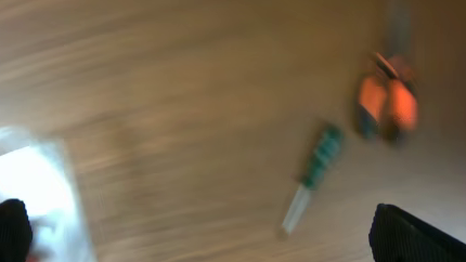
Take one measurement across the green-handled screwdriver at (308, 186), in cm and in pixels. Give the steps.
Physical size: about 12.9 cm
Edge pixels: (286, 232), (337, 128)
Size in pixels = sqrt((337 - 286)^2 + (232 - 128)^2) = 116 px
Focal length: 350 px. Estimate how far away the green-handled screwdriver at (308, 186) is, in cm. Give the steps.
Depth = focal length * physical size / size in pixels = 350 * 12.9 / 116 = 38.9 cm
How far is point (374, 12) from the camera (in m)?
0.416
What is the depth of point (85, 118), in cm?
41.1
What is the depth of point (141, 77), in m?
0.416
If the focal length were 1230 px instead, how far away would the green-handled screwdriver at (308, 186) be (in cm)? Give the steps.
Depth = focal length * physical size / size in pixels = 1230 * 12.9 / 116 = 136.8 cm
